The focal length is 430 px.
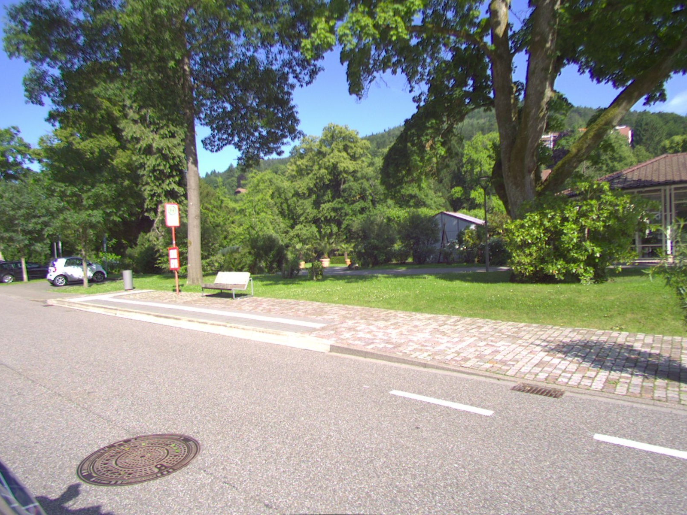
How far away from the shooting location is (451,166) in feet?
56.9

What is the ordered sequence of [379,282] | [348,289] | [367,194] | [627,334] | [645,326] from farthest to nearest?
[367,194]
[379,282]
[348,289]
[645,326]
[627,334]

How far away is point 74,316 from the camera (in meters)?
12.0

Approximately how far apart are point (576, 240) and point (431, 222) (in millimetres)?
17819

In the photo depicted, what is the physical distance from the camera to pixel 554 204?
454 inches

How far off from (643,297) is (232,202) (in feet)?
129

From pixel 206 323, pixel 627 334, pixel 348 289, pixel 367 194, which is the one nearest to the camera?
pixel 627 334

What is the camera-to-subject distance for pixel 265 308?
10654mm

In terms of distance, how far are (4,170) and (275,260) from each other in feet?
140

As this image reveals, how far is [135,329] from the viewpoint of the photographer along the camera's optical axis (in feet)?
31.4

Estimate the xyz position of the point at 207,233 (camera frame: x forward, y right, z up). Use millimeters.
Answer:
(22244, -7148, 1233)

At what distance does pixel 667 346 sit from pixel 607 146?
26.7 feet

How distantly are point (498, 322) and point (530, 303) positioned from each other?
1432 millimetres

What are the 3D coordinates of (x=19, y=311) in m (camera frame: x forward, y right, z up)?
(13.71, -10.53, -1.71)

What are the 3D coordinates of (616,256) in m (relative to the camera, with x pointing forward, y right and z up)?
(10.78, 6.77, 0.02)

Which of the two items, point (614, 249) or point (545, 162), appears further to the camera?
point (545, 162)

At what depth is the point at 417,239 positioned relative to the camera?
2795cm

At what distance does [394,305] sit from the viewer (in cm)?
1036

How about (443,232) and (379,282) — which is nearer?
(379,282)

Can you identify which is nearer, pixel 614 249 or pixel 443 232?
pixel 614 249

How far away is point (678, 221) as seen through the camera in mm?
4804

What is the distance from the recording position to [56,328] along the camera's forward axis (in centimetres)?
1007

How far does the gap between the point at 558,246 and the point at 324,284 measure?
7.62 m
